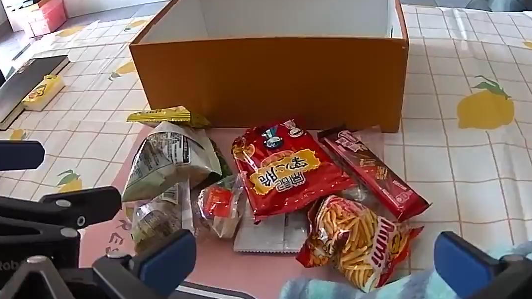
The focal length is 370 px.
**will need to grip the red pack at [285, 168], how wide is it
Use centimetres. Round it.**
around 8 cm

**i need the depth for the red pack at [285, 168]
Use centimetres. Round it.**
around 32 cm

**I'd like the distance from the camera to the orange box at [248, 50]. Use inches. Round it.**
around 14 in

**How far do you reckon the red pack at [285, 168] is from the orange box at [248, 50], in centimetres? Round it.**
around 12 cm

